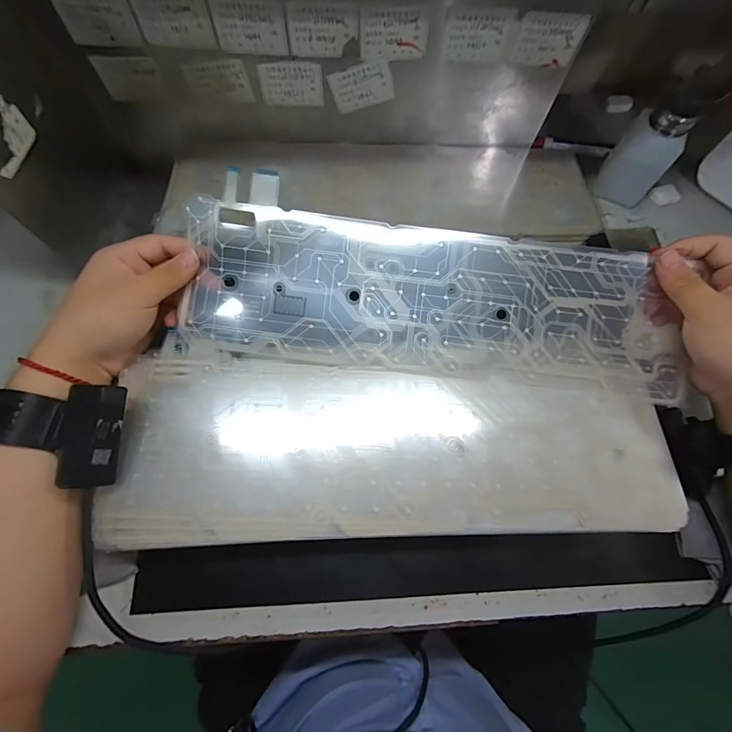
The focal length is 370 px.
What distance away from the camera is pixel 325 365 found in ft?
1.006

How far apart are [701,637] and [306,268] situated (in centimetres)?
57.5

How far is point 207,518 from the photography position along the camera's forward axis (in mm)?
262

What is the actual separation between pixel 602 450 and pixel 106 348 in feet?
1.300

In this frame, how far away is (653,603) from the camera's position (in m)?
0.291

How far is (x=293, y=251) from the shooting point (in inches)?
12.23

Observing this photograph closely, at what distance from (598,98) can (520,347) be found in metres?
0.462

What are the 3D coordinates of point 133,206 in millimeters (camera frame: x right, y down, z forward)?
(-272, -185, 434)

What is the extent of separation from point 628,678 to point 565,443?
1.309ft

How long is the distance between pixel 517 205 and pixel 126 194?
0.449 m

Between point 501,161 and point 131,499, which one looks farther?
point 501,161

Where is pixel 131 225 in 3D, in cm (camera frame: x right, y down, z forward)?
(-26.1, -15.6, 41.3)

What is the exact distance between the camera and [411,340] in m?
0.308

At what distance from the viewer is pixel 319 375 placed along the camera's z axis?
30.4 cm

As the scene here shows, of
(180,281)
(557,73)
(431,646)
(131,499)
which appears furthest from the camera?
(431,646)

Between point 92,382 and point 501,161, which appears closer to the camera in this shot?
point 92,382

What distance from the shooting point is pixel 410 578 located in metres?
0.292

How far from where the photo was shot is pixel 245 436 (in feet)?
0.917

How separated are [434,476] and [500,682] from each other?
70.6 centimetres

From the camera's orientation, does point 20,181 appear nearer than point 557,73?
Yes

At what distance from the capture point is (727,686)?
0.373 meters

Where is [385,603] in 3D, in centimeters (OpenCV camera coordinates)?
(1.5, 18.6, 28.2)

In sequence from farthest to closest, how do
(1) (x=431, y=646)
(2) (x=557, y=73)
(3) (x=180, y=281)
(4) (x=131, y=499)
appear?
(1) (x=431, y=646) > (2) (x=557, y=73) > (3) (x=180, y=281) > (4) (x=131, y=499)
